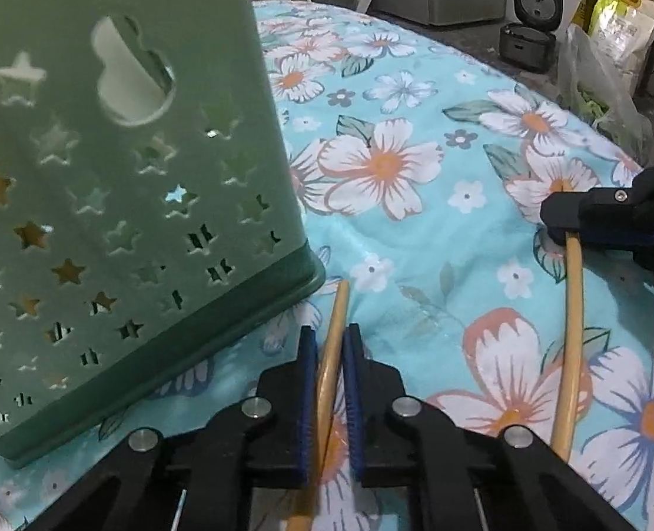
How far is the spot at (384, 199) from where the picture was taken (millimeters)? 150 mm
Determine whether the spot at (213, 106) or the spot at (70, 30) is closer to the camera. the spot at (70, 30)
I want to know how far the spot at (620, 392) is from the camera. (in millimeters) 86 mm
Please tell me the depth of the spot at (243, 264) as seen from the camera. (in millimeters) 106 mm
From this vantage point, how far off is the spot at (478, 188) (millimeters)? 144 mm
How far is the spot at (478, 188) away from the spot at (213, 106) (millimeters)? 116 mm
How far does the spot at (357, 438) lie from the point of view of this shot (millimeters)? 75 mm
Q: distance between the spot at (384, 199) and the spot at (357, 438) (millimeters)? 102 mm
